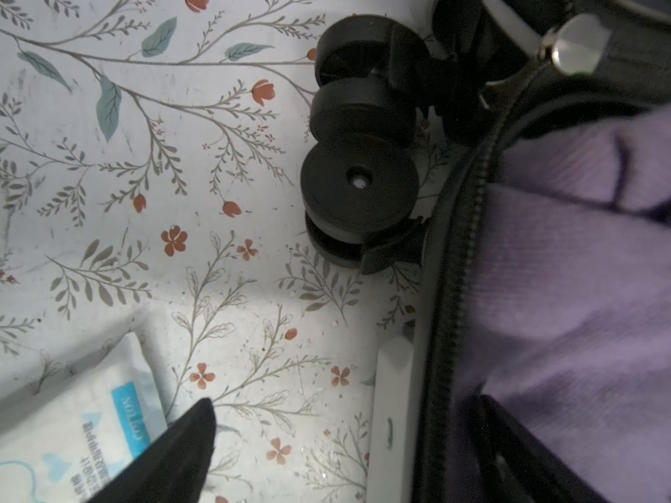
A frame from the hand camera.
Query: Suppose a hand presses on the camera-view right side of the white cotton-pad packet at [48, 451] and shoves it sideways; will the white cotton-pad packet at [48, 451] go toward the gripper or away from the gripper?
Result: away from the gripper
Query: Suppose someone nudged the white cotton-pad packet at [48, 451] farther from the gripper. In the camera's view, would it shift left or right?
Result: left
